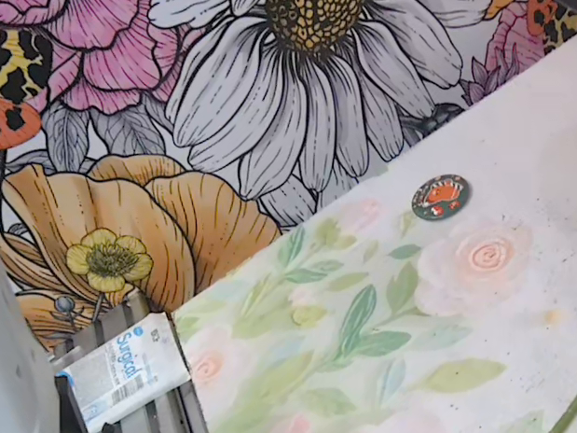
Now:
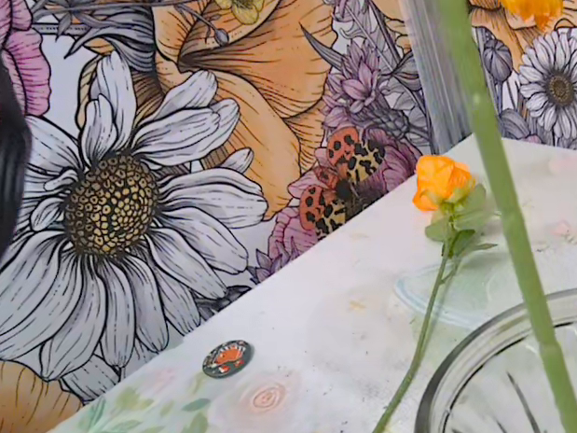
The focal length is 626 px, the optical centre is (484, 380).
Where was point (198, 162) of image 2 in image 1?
out of view
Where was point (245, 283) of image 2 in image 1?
[456, 101]
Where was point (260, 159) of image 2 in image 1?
out of view
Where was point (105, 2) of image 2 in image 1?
out of view
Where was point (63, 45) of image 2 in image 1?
out of view
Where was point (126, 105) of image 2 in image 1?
out of view
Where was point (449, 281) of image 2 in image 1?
out of view
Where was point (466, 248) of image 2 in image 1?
out of view
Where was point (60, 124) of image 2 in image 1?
out of view
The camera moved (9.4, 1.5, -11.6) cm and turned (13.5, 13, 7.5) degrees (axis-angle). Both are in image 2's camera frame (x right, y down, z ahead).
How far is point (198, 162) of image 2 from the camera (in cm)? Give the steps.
Match in image 1: out of view, so can't triangulate
Depth ≈ 69.8 cm
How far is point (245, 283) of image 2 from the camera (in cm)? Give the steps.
Match in image 1: (456, 101)
Lens distortion: small, but non-square pixels can throw off triangulation
Depth ≈ 78.5 cm
